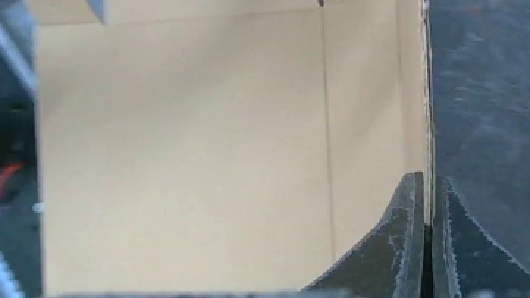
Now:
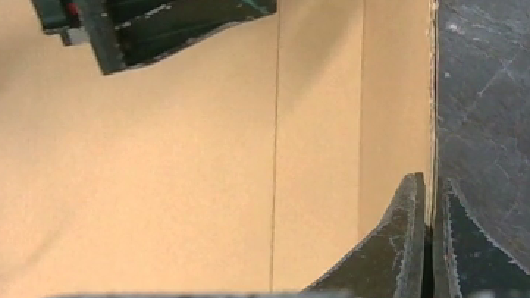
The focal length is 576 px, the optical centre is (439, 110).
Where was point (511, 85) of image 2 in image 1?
[490, 139]
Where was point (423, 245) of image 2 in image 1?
on the gripper
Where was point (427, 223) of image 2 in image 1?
on the gripper
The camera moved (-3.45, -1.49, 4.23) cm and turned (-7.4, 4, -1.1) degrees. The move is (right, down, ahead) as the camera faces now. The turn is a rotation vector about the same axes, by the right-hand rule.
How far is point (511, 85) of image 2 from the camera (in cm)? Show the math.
In image 1: (490, 139)
Lens distortion: small
Corrected for the turn = (490, 139) rotated by (7.4, -4, 1.1) degrees = (450, 65)
Disparity in x = 450 - 511 = -61 px
Pixels from centre = 450 - 439 = 11 px
Depth = (focal length * move right - pixels from centre * move ahead) / disparity = (576 * (-3.45) - 11 * 4.23) / (-61) = (-1987.2 - 46.53) / (-61) = -2033.73 / (-61) = 33.3 cm
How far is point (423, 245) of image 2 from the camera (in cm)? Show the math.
In image 1: it moves with the camera, so can't triangulate
Depth ≈ 10.0 cm
